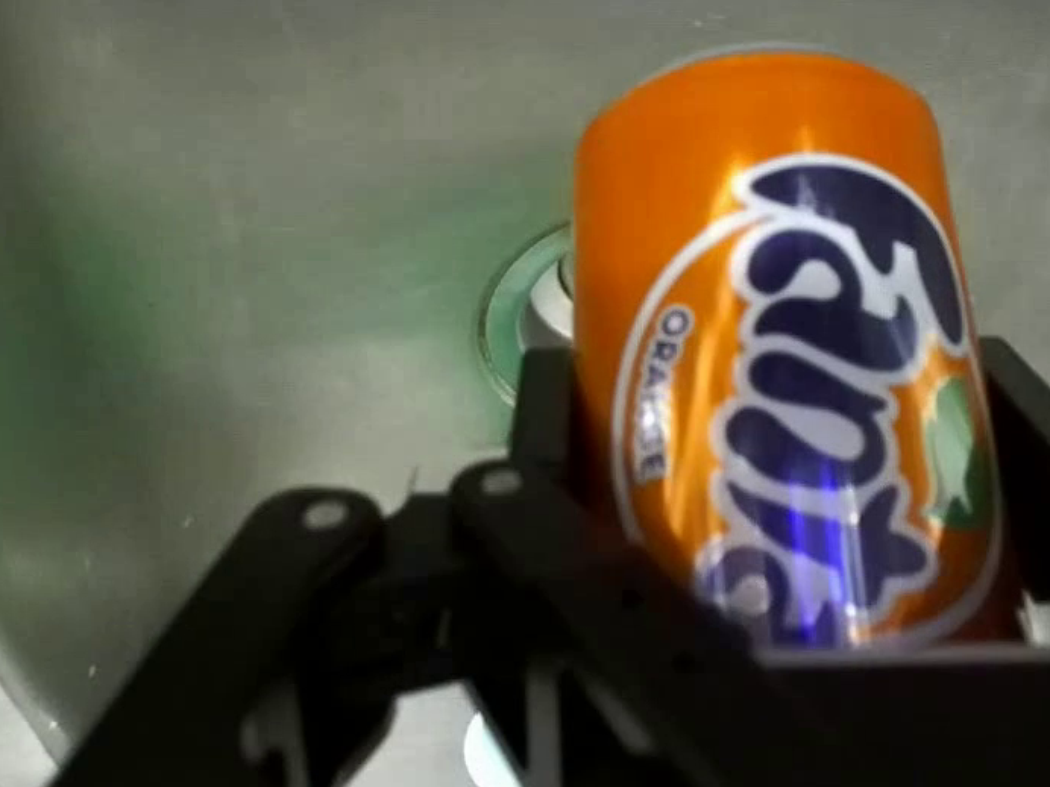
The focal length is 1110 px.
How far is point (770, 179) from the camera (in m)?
0.140
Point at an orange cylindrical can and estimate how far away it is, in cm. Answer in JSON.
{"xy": [782, 393], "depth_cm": 12.9}
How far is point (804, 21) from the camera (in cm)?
30.7
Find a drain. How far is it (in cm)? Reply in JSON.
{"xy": [525, 302], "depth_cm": 38.6}
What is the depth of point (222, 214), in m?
0.333
